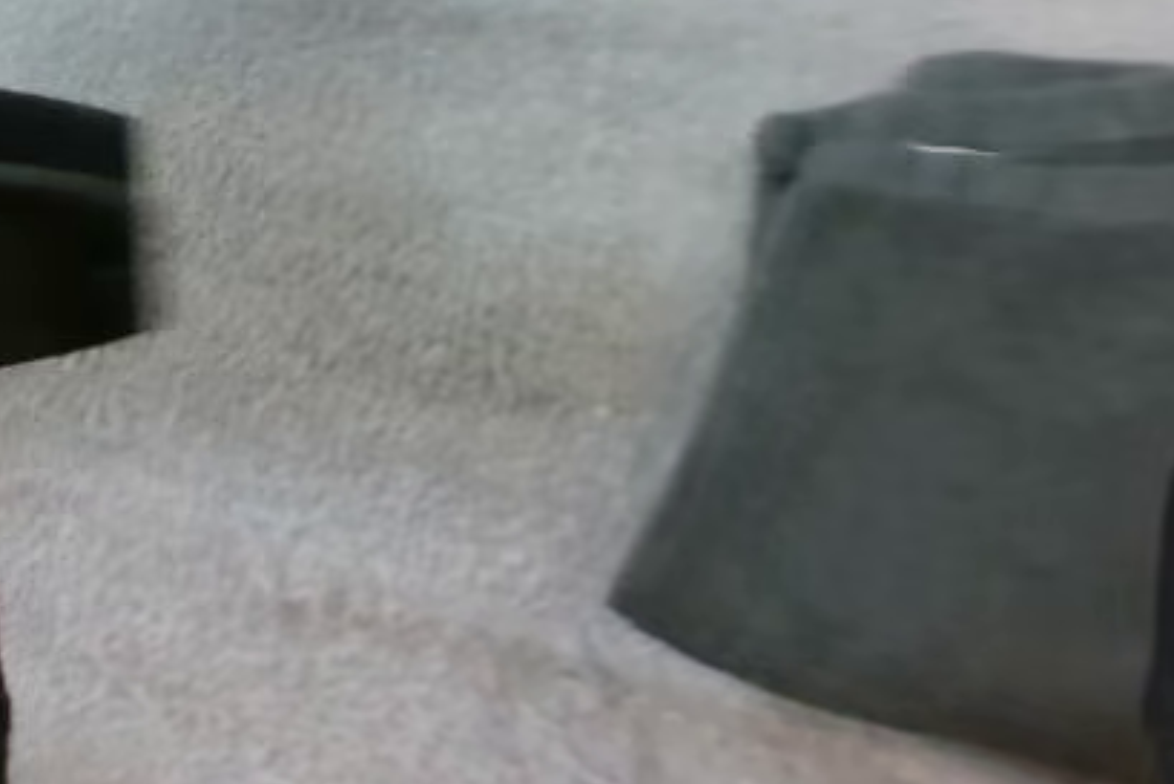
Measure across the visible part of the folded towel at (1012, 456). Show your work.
Real size ≈ 15.7 cm
Edges: (937, 735), (1119, 65)
Size in pixels = √((1119 − 937)² + (735 − 65)²) = 694 px
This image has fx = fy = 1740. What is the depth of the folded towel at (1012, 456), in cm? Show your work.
Distance from the camera = focal length × real size / size in pixels = 1740 × 15.7 / 694 = 39.4 cm
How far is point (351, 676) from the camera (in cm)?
42.8
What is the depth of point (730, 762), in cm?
38.3
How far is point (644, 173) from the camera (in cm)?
44.6
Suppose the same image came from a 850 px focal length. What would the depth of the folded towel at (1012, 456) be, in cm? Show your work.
Distance from the camera = focal length × real size / size in pixels = 850 × 15.7 / 694 = 19.2 cm
